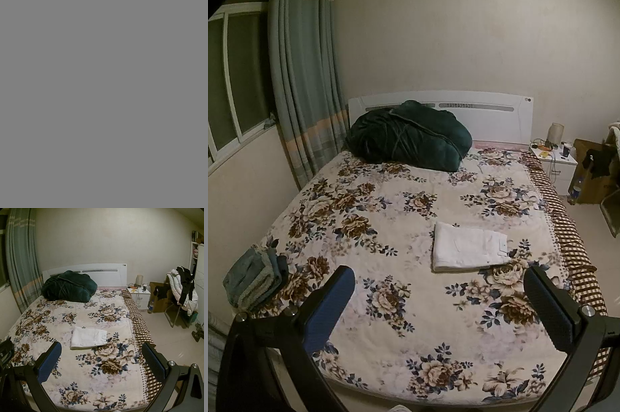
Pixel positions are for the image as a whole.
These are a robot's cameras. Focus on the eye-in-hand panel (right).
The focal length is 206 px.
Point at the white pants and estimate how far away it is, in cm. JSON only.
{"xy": [470, 249], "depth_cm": 78.4}
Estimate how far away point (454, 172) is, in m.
1.251
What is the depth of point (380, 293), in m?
0.644
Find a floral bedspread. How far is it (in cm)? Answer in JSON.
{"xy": [403, 314], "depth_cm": 58.4}
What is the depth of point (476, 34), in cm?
119.9
